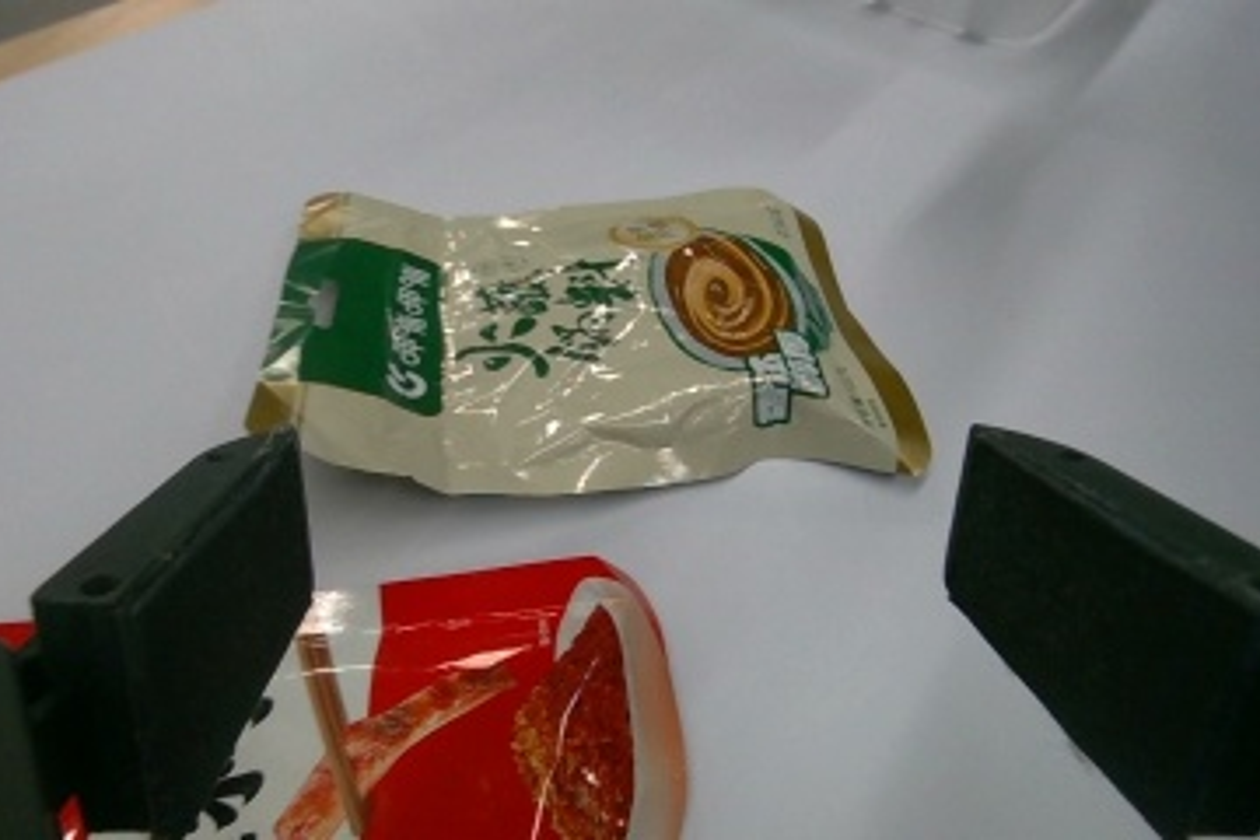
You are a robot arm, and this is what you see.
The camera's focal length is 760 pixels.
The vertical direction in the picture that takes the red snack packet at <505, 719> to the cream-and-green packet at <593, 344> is up.
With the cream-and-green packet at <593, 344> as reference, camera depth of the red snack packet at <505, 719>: closer.
